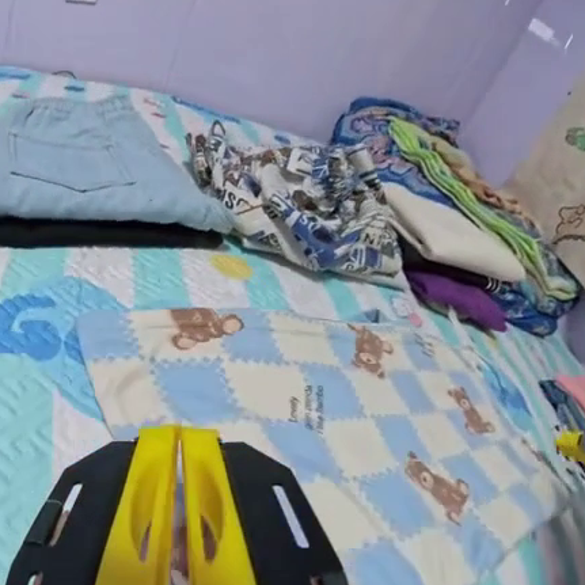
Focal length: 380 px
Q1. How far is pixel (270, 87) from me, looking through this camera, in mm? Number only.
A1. 1528

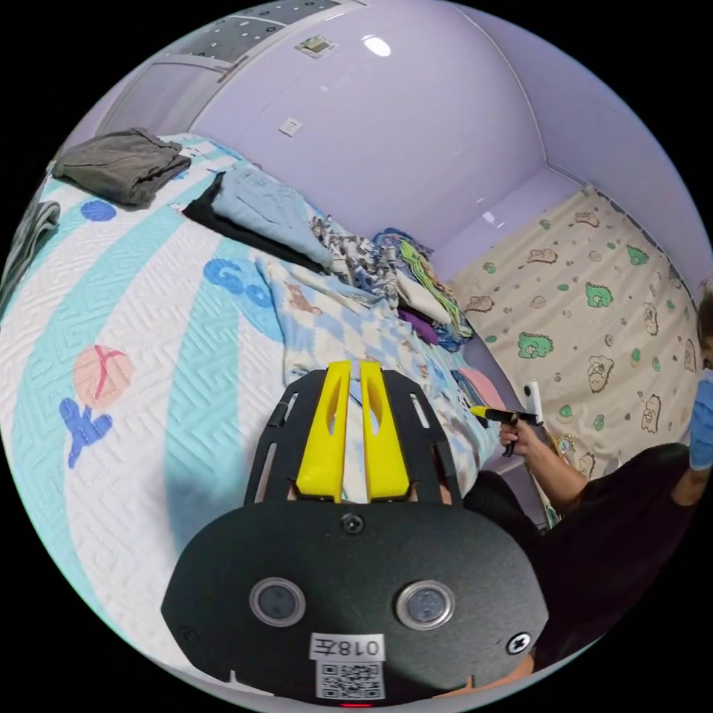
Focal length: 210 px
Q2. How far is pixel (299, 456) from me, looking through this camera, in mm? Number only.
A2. 70

